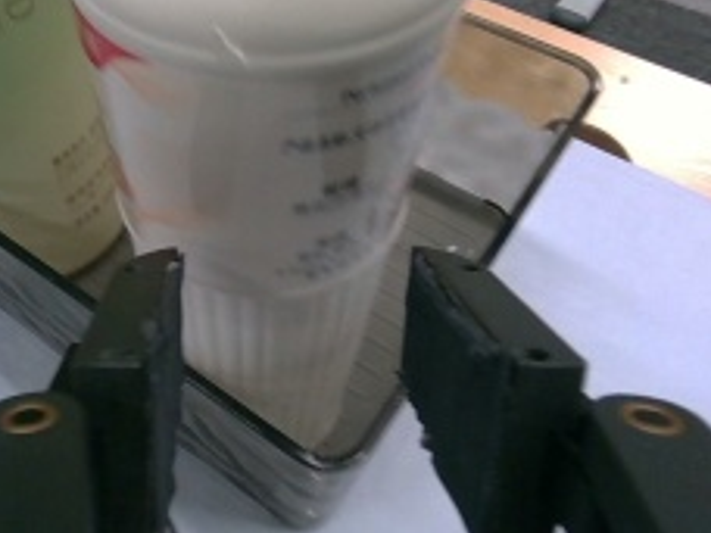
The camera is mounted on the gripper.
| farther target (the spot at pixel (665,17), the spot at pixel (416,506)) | spot at pixel (665,17) |
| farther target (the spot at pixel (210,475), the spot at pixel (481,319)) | spot at pixel (210,475) |
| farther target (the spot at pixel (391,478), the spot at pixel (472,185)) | spot at pixel (472,185) |
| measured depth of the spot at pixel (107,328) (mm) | 77 |
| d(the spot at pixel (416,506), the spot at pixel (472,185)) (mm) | 128 |
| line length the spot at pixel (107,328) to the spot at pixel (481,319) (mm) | 45 |
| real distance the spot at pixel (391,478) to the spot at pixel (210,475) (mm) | 58 |
